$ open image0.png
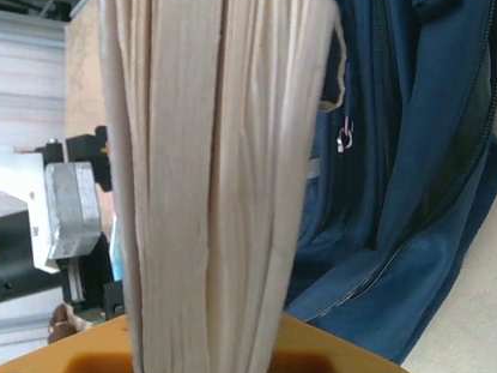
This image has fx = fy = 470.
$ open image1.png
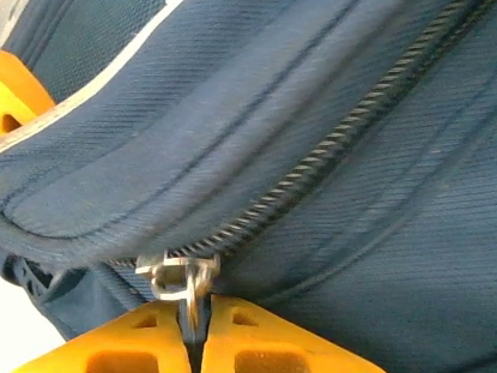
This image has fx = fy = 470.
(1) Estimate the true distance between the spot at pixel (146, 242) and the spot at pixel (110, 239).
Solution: 0.006m
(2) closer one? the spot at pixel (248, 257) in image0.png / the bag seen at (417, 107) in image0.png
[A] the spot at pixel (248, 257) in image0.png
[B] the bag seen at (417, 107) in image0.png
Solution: A
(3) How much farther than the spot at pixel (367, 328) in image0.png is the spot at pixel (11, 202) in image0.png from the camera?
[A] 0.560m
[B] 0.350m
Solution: A
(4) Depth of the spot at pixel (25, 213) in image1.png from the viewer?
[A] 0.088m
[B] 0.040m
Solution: A
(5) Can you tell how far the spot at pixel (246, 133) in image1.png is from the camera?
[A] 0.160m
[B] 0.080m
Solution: B
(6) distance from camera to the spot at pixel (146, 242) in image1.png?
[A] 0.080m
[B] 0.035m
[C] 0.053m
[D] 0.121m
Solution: A
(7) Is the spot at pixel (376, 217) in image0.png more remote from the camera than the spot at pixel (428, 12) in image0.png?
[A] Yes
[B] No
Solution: A
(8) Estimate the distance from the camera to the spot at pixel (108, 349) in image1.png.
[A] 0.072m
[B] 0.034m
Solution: A
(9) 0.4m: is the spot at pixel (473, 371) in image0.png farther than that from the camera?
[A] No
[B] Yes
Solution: A
